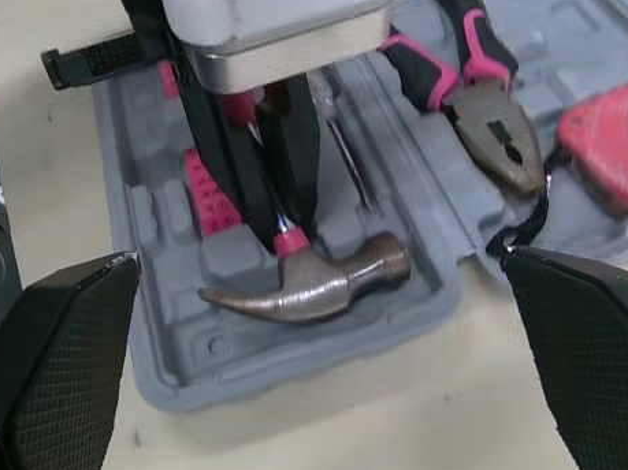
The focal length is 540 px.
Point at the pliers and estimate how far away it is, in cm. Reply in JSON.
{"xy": [487, 112], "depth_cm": 21.4}
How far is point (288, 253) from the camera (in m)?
0.192
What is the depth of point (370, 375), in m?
0.184
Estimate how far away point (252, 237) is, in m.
0.207
